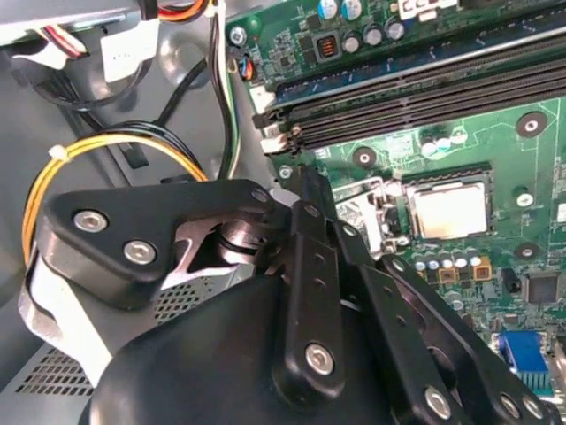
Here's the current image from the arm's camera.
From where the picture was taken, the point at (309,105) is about 17 cm away.
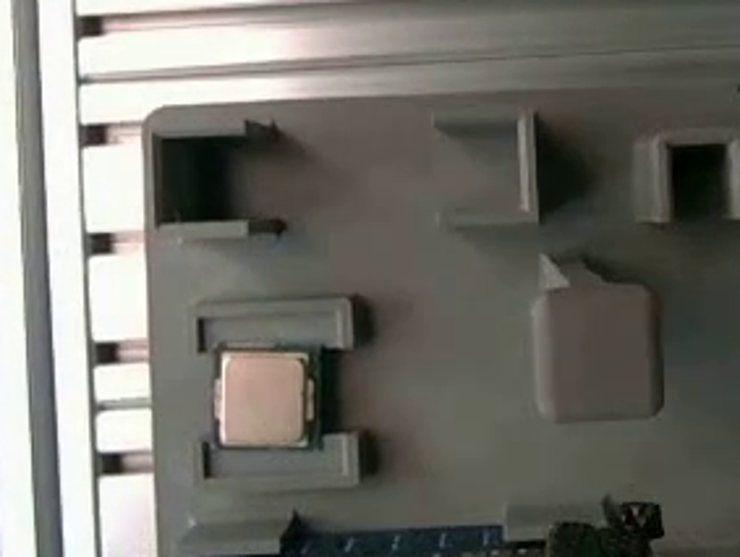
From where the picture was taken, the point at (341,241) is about 38 cm away.
